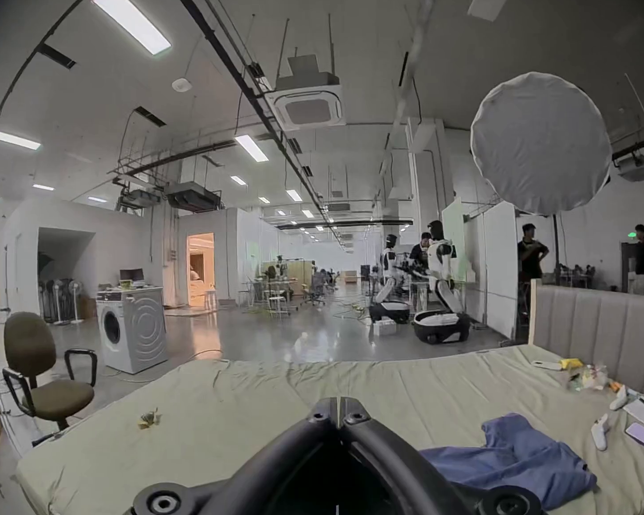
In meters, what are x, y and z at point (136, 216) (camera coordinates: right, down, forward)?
(-5.728, -1.447, 6.472)

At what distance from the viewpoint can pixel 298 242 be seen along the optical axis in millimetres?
8220

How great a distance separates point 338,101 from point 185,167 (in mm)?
6034

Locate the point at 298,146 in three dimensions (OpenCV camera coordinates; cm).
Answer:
(-78.5, -369.0, 789.4)

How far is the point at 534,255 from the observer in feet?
10.823

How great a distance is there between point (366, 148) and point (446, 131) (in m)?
2.575

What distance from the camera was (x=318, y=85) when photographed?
9.419 ft

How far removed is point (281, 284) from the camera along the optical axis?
263.59 inches

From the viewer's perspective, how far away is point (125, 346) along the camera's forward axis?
1900 mm

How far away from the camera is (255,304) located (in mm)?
6801

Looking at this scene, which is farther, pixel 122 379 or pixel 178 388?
pixel 122 379

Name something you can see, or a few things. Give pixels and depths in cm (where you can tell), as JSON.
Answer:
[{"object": "pale green bed sheet", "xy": [211, 424], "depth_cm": 61.5}, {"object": "blue short-sleeved shirt", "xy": [514, 458], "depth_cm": 33.3}, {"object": "office chair", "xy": [44, 373]}]

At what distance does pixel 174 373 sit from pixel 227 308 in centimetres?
598.2

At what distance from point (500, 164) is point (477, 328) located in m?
2.948

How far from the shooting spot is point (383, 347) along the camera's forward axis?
9.660 ft

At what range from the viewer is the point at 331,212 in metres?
8.632

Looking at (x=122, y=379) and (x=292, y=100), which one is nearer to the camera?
(x=122, y=379)

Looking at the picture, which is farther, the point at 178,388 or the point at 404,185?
the point at 404,185
